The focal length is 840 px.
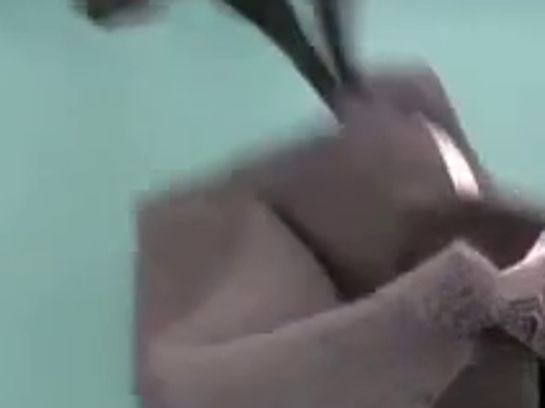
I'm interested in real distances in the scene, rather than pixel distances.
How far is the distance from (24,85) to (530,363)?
650 millimetres

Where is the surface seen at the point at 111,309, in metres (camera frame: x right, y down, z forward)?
(-0.097, 0.066, 0.553)

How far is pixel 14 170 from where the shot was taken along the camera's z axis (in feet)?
2.084

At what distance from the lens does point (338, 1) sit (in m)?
0.387

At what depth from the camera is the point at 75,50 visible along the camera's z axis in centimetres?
72.6

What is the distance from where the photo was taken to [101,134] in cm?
65.9

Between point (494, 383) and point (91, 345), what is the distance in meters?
0.477

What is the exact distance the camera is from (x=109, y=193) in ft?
2.033

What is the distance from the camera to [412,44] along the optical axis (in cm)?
76.5

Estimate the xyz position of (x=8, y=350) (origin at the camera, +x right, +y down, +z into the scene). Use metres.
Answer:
(-0.152, 0.087, 0.535)

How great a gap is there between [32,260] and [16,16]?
0.263 meters

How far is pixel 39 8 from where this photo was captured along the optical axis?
76.2 centimetres

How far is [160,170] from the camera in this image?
2.081 feet

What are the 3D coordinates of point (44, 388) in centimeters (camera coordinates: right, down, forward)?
(-12.7, 10.7, 51.6)

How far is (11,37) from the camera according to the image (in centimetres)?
73.5
